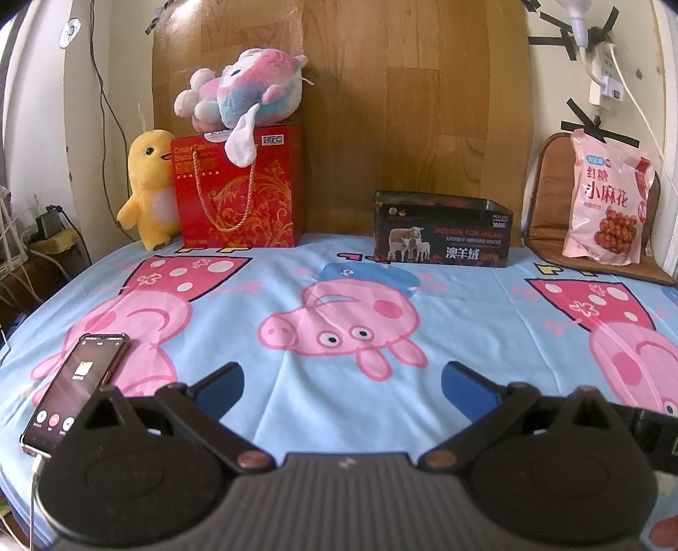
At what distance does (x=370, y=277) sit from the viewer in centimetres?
38.0

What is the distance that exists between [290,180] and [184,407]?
412mm

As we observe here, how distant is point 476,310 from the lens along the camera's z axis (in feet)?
1.026

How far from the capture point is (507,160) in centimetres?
46.9

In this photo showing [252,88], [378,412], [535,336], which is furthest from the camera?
[252,88]

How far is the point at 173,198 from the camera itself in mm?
465

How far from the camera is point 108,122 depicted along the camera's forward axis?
0.477 metres

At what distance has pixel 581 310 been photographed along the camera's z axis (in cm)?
30.2

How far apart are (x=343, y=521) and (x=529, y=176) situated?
2.007 feet

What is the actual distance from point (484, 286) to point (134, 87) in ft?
2.510

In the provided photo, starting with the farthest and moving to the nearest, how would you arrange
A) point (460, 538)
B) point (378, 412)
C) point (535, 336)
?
point (535, 336)
point (378, 412)
point (460, 538)

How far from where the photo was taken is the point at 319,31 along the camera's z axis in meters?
0.400

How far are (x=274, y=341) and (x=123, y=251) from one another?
1.355 feet

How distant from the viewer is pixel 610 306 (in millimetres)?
307

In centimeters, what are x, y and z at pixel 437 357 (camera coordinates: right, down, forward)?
(7.6, 5.5, 25.2)

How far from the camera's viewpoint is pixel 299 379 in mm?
230

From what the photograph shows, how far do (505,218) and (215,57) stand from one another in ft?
1.867

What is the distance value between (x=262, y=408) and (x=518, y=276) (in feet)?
1.190

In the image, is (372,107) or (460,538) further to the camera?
(372,107)

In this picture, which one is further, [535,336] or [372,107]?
[372,107]

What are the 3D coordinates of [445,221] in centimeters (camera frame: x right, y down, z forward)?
(13.1, -9.1, 39.6)

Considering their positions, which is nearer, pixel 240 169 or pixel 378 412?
pixel 378 412

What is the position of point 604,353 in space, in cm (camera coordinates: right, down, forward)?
(25.9, 6.3, 23.3)
